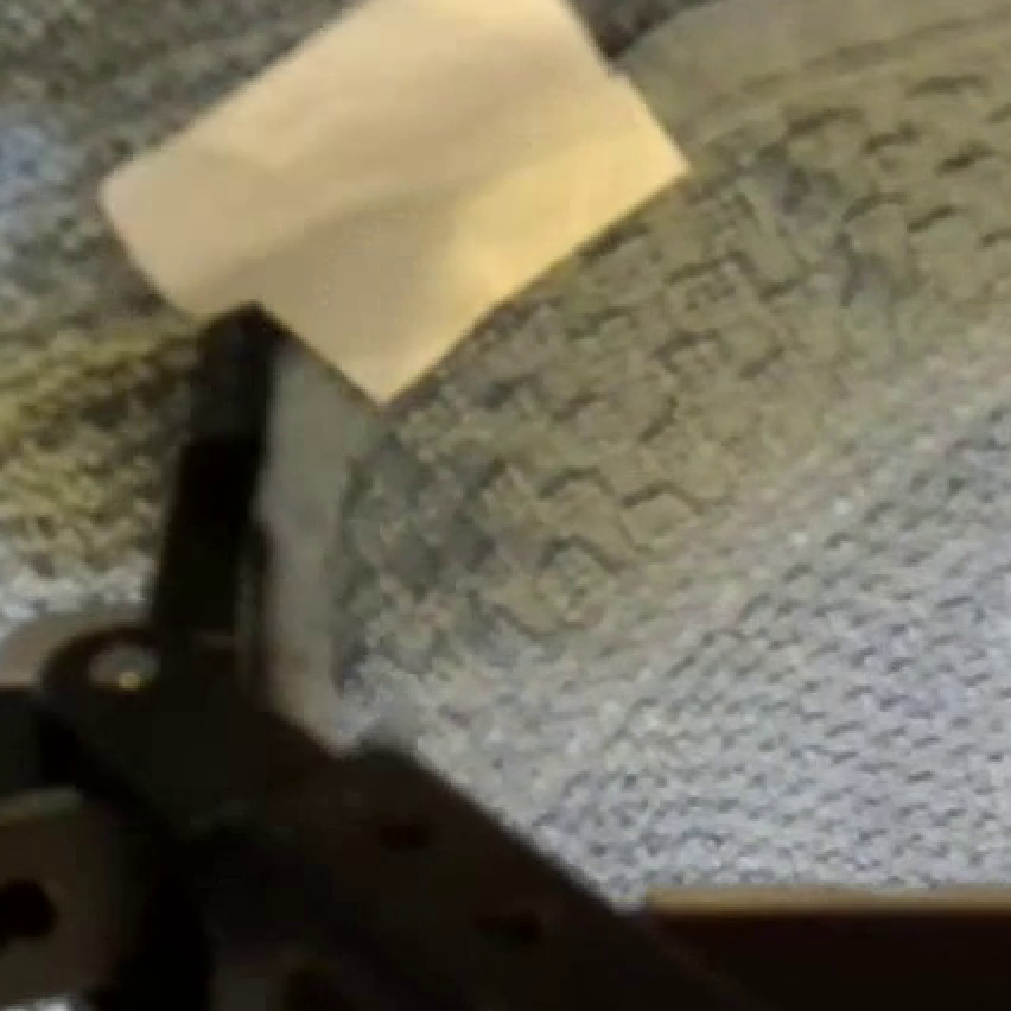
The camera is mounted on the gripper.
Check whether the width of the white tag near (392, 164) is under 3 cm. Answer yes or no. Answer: no
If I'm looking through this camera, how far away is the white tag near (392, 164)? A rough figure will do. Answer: 6 in
